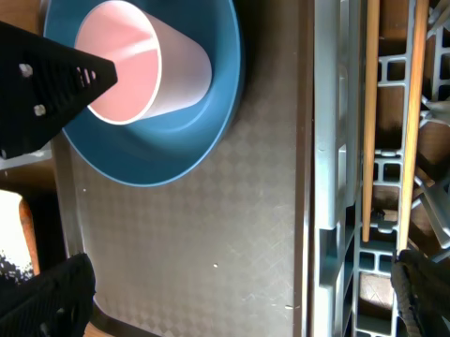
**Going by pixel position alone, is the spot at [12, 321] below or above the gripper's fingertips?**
below

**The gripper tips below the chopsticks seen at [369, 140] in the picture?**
yes

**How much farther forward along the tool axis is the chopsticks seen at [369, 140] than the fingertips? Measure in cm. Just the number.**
11.9

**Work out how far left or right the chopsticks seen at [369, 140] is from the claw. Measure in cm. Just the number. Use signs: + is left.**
-8.7

